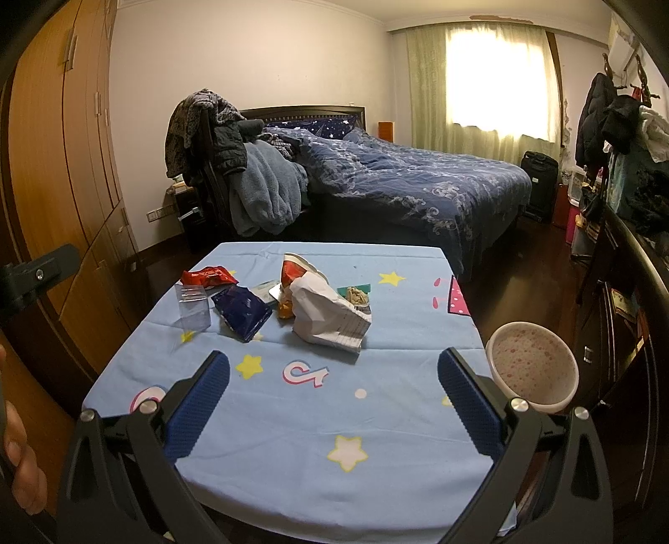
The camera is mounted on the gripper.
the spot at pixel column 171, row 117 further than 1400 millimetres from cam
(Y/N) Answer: N
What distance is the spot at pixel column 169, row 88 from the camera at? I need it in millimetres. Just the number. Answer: 1369
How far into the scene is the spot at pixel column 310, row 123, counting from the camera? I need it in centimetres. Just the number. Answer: 210.9
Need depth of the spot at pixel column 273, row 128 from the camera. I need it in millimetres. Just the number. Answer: 1112
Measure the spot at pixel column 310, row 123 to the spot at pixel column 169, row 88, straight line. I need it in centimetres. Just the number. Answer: 138.5
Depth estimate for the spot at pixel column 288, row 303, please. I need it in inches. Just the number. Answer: 15.0
